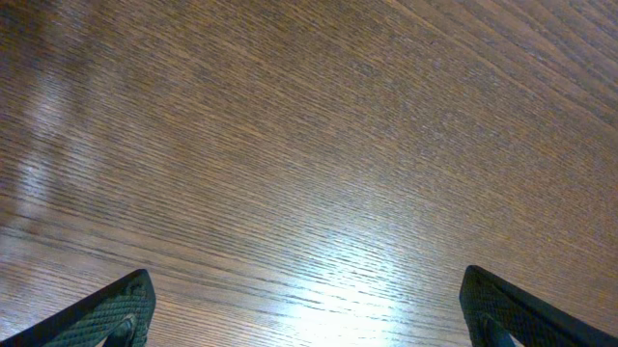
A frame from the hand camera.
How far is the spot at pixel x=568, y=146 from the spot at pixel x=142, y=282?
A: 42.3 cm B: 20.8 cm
B
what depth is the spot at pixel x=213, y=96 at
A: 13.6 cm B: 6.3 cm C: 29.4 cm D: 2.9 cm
A
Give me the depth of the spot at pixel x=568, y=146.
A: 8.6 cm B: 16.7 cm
B
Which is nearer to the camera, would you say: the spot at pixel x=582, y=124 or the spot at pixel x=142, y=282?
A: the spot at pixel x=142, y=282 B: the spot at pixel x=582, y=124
A
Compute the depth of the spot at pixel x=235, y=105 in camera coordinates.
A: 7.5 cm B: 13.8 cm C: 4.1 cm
B
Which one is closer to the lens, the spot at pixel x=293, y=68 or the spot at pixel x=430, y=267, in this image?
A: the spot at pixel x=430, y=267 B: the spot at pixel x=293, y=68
B
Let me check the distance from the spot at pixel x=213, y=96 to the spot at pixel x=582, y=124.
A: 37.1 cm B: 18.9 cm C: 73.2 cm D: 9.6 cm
B
